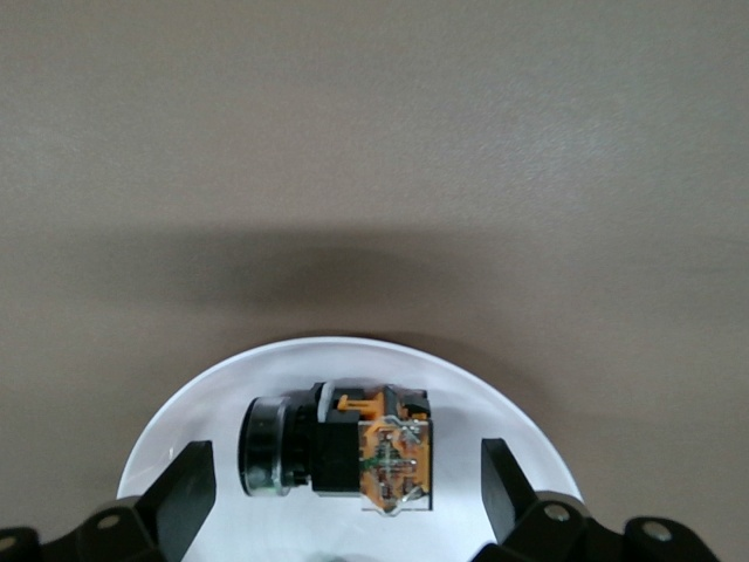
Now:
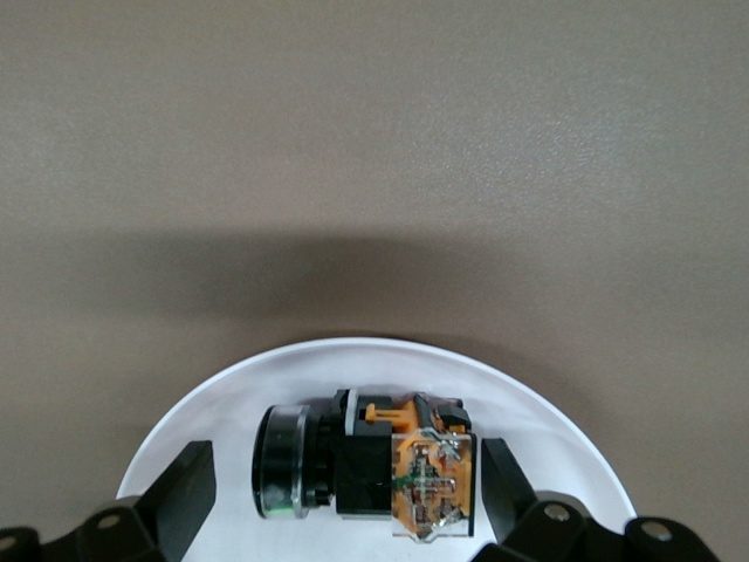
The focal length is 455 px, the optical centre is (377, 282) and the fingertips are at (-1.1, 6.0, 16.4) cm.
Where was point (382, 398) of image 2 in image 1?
[355, 390]
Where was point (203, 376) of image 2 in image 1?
[195, 371]
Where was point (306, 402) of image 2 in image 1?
[287, 394]
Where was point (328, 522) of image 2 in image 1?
[307, 500]
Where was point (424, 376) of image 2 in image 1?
[394, 370]
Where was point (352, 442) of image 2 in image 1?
[324, 429]
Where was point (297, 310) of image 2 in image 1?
[281, 312]
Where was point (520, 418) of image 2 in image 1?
[476, 407]
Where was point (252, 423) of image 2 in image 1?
[238, 413]
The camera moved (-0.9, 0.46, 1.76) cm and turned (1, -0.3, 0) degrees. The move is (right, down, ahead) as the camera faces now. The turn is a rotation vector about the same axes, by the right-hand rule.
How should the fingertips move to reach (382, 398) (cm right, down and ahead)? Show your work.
Match in image 1: (355, 390)
Lens distortion: small
Without the rotation = (355, 390) rotated by (-1, 0.3, 0) degrees = (357, 398)
Parallax in x = 357 − 382 = -25 px
Pixels from centre = 357 − 377 = -20 px
Depth = (focal length × move right − pixels from centre × move ahead) / parallax = (455 × (-0.9) − (-20) × 1.76) / (-25) = (-409.5 − (-35.2)) / (-25) = -374.3 / (-25) = 15.0 cm
Right of the camera = (x − centre x) × depth / focal length = (382 − 377) × 15.0 / 455 = 0.2 cm
Down from the camera = (y − centre y) × depth / focal length = (398 − 282) × 15.0 / 455 = 3.8 cm
From the fingertips = (right, down, depth) − fingertips = (0.2, 3.8, 15.0) − (-1.1, 6.0, 16.4) = (1.3, -2.2, -1.4) cm
Between the fingers? no
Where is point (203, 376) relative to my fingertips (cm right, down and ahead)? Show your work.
Match in image 1: (195, 371)
Lens distortion: small
Without the rotation = (195, 371) rotated by (-1, 0.3, 0) degrees = (197, 379)
Parallax in x = 197 − 203 = -6 px, too small to triangulate
Depth ≈ 16.6 cm
Right of the camera = (x − centre x) × depth / focal length = (203 − 377) × 16.6 / 455 = -6.3 cm
Down from the camera = (y − centre y) × depth / focal length = (376 − 282) × 16.6 / 455 = 3.4 cm
From the fingertips = (right, down, depth) − fingertips = (-6.3, 3.4, 16.6) − (-1.1, 6.0, 16.4) = (-5.2, -2.6, 0.2) cm
Between the fingers? no
